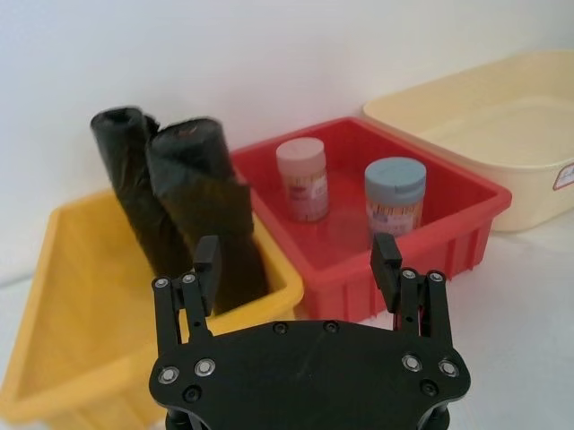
Guess how far the spot at (170, 294) is from the lens.
Answer:
About 0.145 metres.
So how far away from us is the spot at (79, 352) in this picture?
Answer:
About 0.285 metres.
What's the distance from my viewpoint to the spot at (437, 394)?
Answer:
About 0.097 metres.
